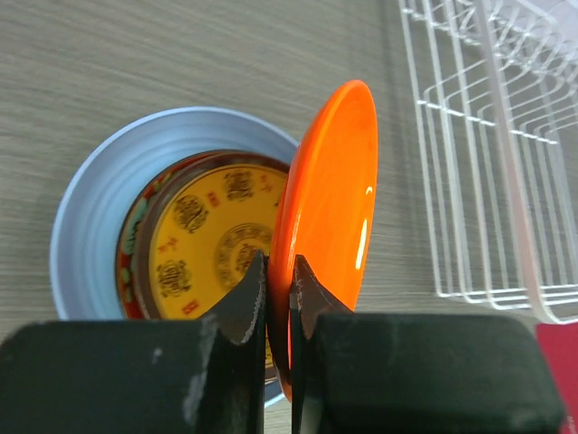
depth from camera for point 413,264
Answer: It's 13.3 inches away.
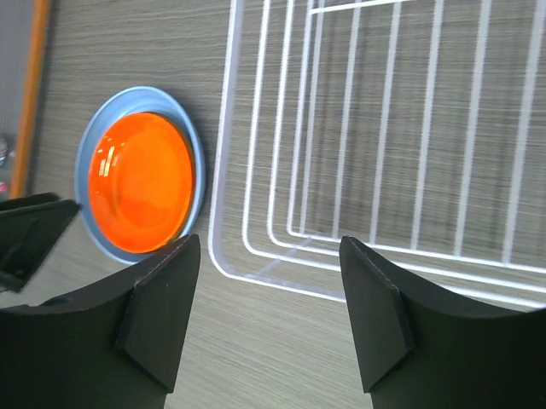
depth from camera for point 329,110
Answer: It's 11.8 inches away.
